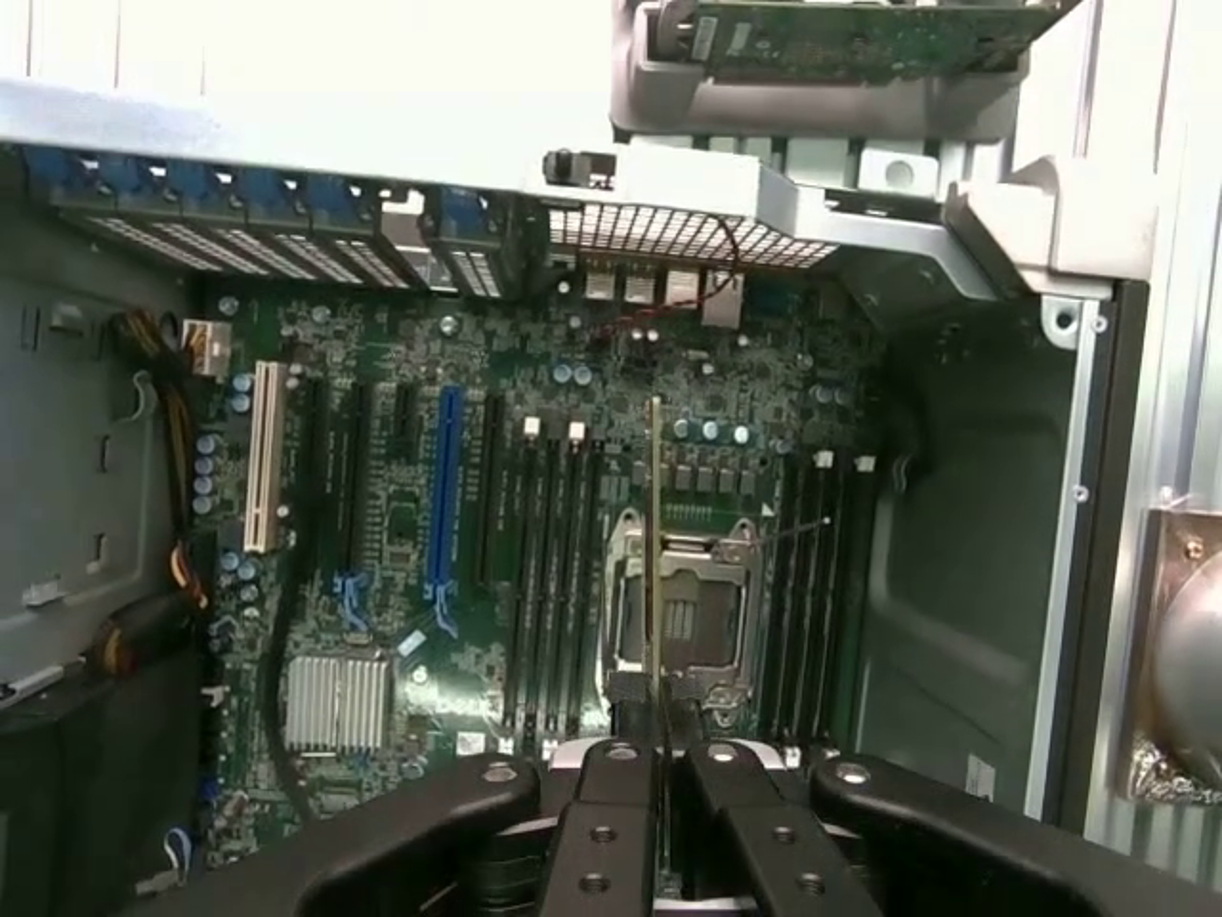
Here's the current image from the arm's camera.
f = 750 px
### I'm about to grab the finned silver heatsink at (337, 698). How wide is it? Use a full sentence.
The finned silver heatsink at (337, 698) measures 46 millimeters across.

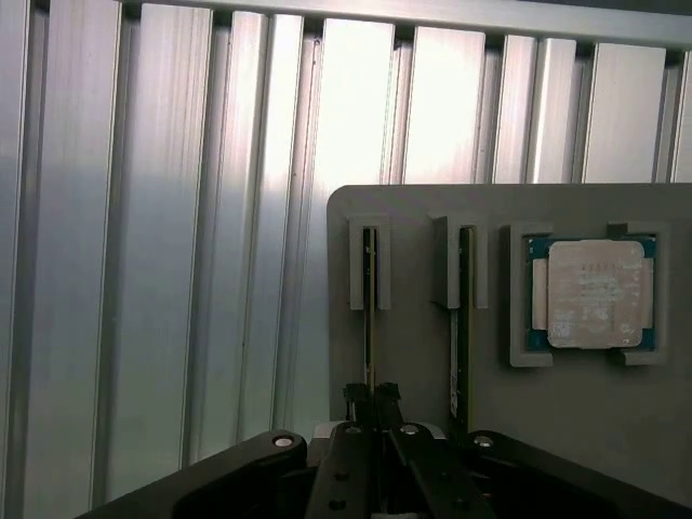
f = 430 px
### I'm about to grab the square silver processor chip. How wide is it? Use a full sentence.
The square silver processor chip measures 42 millimeters across.

